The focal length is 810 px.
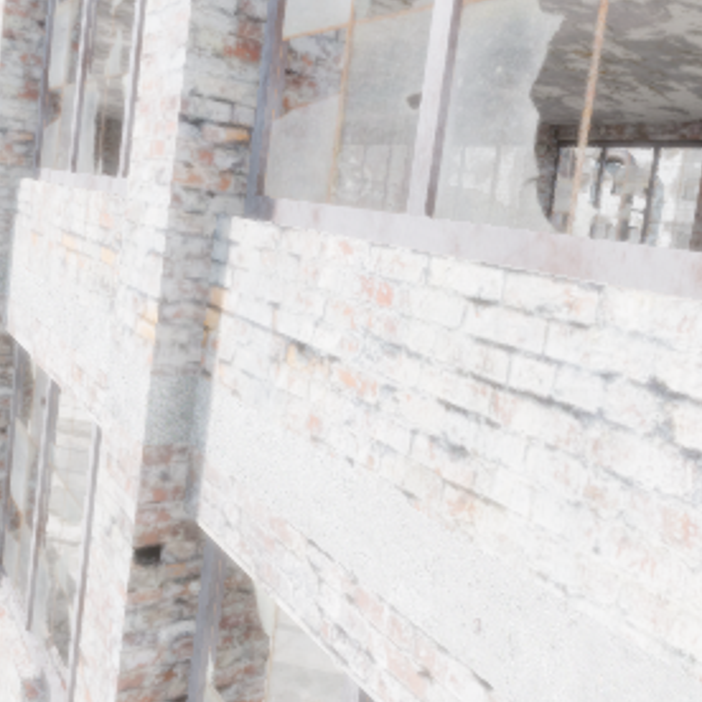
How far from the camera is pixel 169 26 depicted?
3553 mm

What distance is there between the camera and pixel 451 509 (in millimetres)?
2133

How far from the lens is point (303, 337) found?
2.86m

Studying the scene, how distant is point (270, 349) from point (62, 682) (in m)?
4.39

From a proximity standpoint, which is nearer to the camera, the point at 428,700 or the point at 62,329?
the point at 428,700

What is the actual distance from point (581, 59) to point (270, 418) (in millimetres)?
8694

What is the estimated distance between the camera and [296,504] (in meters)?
2.88

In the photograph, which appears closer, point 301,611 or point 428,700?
point 428,700

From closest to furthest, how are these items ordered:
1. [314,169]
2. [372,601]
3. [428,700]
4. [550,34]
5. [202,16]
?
[428,700]
[372,601]
[202,16]
[314,169]
[550,34]

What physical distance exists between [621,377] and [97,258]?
4.07 metres

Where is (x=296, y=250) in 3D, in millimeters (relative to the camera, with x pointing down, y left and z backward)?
(-361, 172, -2932)

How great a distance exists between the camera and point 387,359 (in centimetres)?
241

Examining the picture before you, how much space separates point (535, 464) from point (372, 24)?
941 cm

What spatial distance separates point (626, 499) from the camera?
163cm

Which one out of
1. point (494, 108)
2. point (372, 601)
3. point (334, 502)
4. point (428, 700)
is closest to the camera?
point (428, 700)

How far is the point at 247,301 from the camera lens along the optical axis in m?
3.27

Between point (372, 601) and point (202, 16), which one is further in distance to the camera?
point (202, 16)

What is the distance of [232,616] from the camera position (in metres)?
4.02

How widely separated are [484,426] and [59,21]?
6.65 meters

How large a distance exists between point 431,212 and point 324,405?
729mm

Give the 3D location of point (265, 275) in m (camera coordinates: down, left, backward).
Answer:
(-0.29, 0.30, -3.14)

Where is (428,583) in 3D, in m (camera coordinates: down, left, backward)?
(0.62, -0.22, -2.21)

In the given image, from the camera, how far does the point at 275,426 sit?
119 inches
